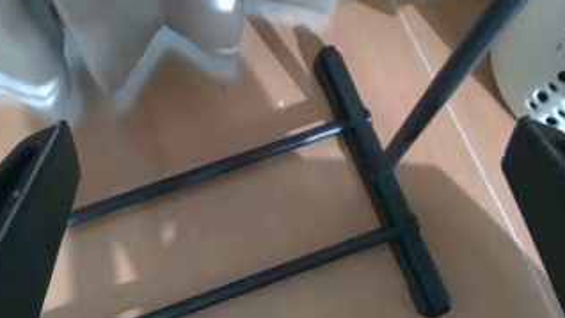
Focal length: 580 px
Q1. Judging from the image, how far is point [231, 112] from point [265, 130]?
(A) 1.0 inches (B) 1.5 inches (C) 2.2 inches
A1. C

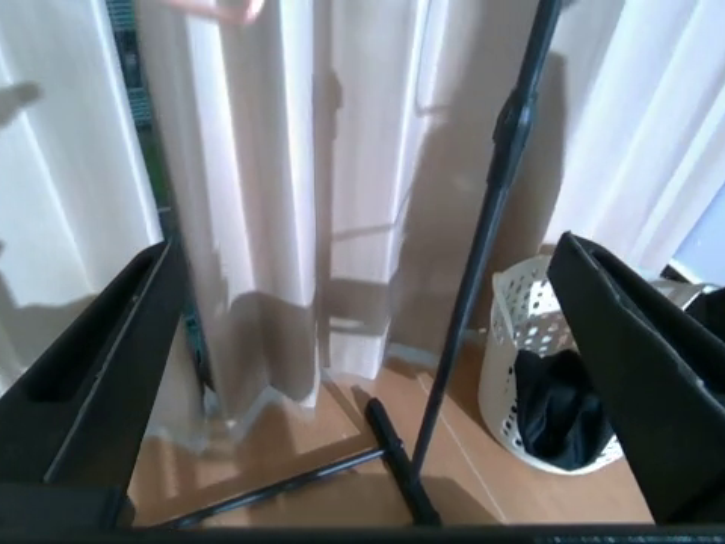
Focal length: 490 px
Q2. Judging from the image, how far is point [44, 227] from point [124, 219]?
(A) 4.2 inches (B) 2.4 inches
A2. A

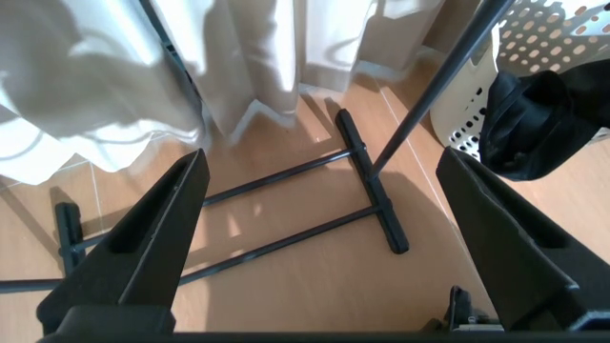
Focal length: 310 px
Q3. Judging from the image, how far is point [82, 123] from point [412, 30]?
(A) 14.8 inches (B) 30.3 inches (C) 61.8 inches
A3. B

